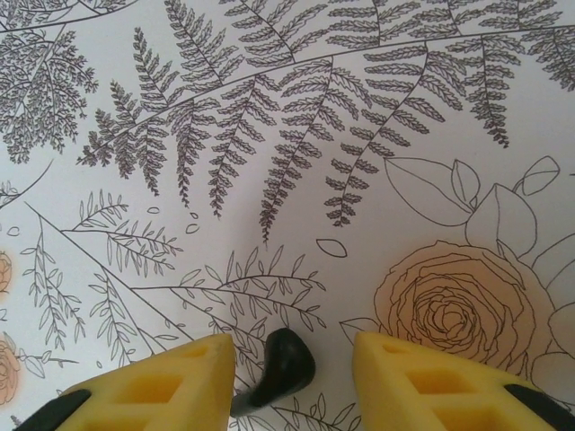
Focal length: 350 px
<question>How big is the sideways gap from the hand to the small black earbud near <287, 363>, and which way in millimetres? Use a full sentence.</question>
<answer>To line the gripper up with the small black earbud near <287, 363>, it needs to move 2 millimetres to the left.</answer>
